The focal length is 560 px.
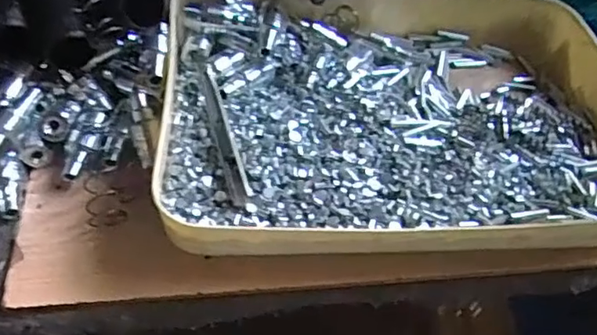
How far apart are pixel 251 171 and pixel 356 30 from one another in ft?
0.569

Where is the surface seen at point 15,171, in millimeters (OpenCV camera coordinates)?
(-183, 2, 359)

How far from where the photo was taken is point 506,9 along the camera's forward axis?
1.563 ft

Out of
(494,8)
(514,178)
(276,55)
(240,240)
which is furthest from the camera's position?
(494,8)

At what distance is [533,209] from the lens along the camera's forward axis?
1.146ft

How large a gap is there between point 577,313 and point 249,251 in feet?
1.588

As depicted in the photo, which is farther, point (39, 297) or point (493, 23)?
point (493, 23)

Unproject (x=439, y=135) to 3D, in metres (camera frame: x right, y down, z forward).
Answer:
(0.100, -0.023, 0.394)

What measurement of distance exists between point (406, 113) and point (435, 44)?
10.2 cm

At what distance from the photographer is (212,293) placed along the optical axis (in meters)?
0.330

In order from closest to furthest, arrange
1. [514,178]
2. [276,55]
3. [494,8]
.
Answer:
[514,178] → [276,55] → [494,8]

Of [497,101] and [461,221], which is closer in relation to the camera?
[461,221]

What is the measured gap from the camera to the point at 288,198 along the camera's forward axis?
0.334 metres

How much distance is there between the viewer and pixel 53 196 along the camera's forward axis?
14.28 inches

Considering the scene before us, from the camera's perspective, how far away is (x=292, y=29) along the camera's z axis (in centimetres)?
44.2

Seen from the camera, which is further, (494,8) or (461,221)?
(494,8)

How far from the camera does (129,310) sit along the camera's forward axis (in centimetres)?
32.7

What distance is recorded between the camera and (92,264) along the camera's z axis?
0.334 meters

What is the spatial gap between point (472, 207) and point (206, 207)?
0.533ft

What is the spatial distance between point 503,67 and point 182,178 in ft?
0.986

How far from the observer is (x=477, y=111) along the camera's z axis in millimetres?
427

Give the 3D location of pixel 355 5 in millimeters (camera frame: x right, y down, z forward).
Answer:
(45, -129, 441)

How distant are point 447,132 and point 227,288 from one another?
19.1cm
